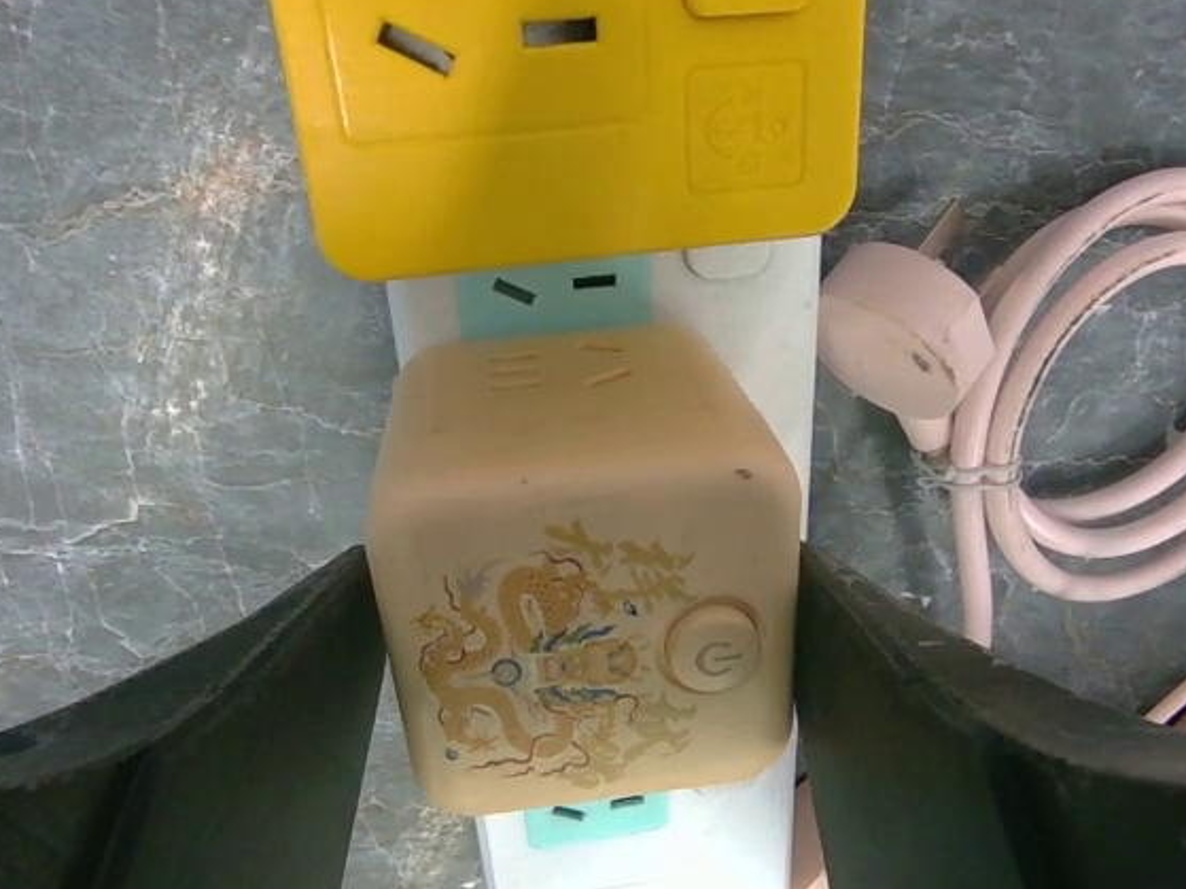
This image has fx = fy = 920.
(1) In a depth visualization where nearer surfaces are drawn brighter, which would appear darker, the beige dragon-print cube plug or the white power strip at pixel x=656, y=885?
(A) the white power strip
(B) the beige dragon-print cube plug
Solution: A
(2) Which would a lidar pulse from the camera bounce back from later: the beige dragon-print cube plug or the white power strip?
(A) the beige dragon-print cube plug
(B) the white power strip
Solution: B
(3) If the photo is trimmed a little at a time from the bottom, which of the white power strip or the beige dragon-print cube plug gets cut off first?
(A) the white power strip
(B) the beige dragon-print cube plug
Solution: A
